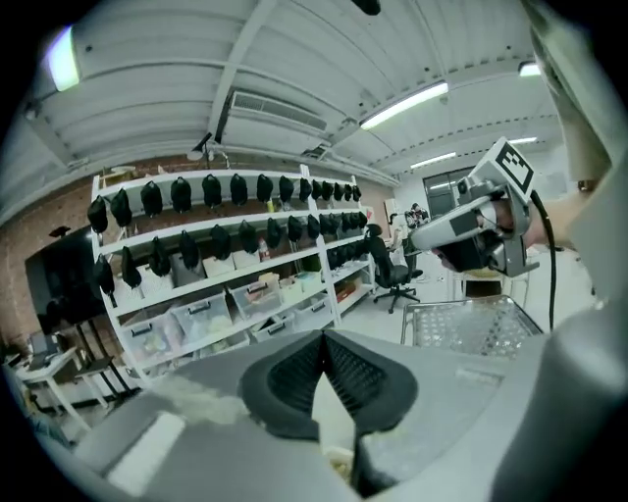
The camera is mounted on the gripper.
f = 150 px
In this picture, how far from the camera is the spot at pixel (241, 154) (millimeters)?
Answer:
The depth is 1666 mm.
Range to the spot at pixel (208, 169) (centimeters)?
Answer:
The spot at pixel (208, 169) sits about 109.7 cm away.
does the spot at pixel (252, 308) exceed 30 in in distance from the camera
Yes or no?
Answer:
Yes.
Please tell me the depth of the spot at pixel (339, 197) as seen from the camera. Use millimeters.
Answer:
Close to 1876 mm.
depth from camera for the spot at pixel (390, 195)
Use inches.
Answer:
Somewhere near 181.5 in.
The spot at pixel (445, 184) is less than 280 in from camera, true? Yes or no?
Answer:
Yes.
